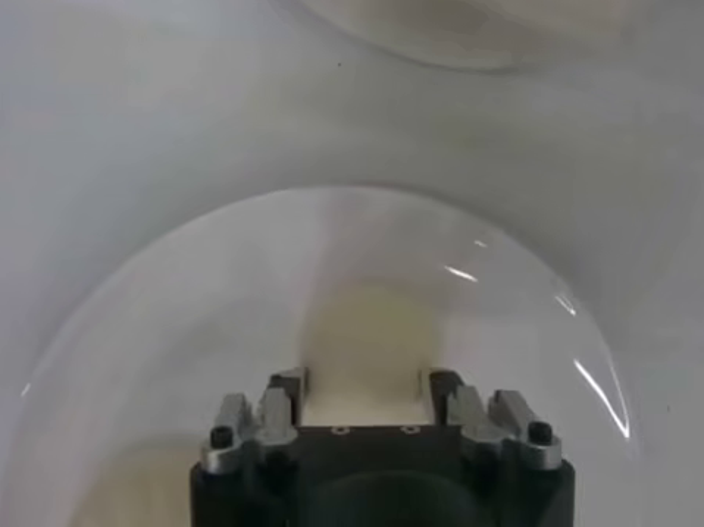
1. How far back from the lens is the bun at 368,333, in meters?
Around 0.246 m.
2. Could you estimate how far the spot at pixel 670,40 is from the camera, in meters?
The camera is 0.279 m from the spot at pixel 670,40.
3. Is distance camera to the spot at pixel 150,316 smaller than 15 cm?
no
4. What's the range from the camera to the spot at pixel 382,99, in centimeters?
It's roughly 25.4 cm from the lens.
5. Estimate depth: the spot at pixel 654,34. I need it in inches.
I'd say 10.9 in.
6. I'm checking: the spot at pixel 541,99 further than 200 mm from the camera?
yes
